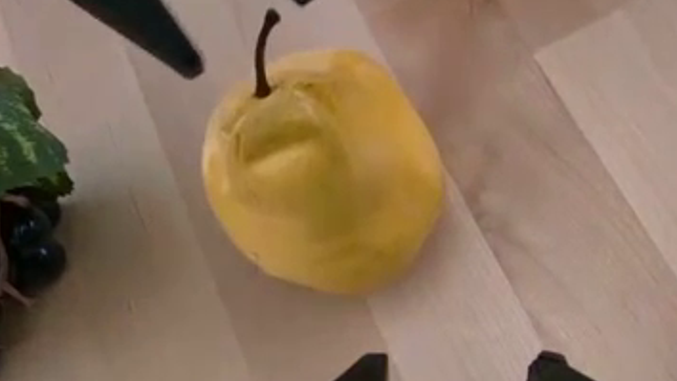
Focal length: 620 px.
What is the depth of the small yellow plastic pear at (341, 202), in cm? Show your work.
Physical size: about 6.7 cm
Edges: (268, 91), (393, 279)
Size in pixels = sqrt((393 - 268)^2 + (279 - 91)^2) = 226 px
Distance = focal length * physical size / size in pixels = 620 * 6.7 / 226 = 18.4 cm
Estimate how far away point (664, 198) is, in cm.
20.6
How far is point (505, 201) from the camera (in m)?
0.215
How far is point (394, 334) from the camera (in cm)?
20.9
